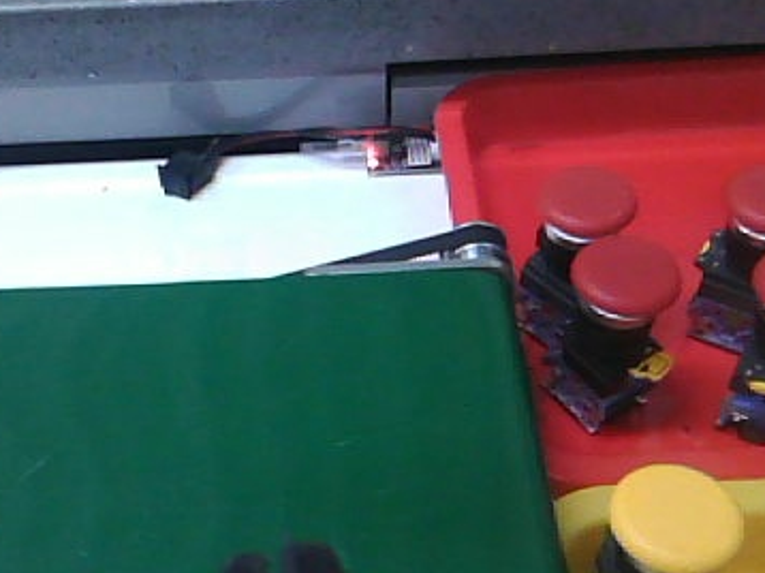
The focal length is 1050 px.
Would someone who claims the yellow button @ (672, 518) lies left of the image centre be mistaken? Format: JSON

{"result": "yes"}

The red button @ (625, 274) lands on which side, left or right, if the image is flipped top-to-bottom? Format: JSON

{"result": "right"}

